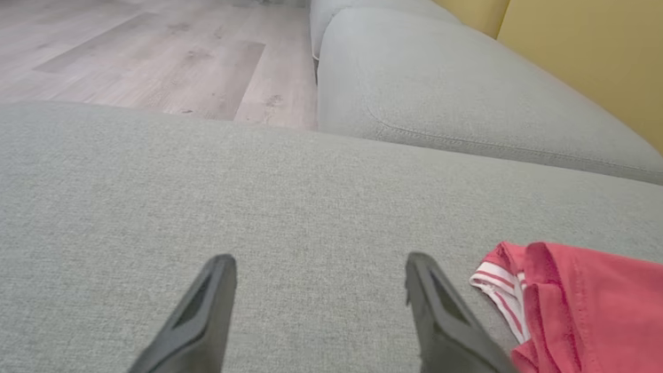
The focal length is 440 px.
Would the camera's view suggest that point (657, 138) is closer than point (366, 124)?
No

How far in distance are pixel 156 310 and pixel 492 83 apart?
751mm

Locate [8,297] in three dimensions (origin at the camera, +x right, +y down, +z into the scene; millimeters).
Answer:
(-167, 57, 211)

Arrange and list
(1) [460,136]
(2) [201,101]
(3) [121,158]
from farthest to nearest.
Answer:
(2) [201,101]
(1) [460,136]
(3) [121,158]

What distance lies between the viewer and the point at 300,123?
1467mm

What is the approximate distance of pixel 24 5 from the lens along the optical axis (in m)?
2.24

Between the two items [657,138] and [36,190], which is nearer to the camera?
[36,190]

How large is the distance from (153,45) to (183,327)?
2.17 meters

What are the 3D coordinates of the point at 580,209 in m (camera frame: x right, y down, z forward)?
(0.224, 0.021, 0.393)

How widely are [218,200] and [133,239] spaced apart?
0.224 feet

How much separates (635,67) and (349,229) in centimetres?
91.8

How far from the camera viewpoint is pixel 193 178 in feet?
1.09

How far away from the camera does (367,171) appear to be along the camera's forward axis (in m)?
0.39

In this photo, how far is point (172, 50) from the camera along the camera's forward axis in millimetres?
1974

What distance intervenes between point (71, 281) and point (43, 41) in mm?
1980

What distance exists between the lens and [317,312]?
0.23m

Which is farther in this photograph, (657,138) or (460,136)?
(657,138)

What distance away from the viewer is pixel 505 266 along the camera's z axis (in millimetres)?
274

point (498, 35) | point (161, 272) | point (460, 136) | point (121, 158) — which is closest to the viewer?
point (161, 272)

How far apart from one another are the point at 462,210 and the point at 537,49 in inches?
46.86

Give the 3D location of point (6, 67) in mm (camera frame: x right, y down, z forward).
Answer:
(-1121, -411, 1481)

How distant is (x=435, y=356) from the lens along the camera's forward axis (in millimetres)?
82

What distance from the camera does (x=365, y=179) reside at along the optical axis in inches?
14.80
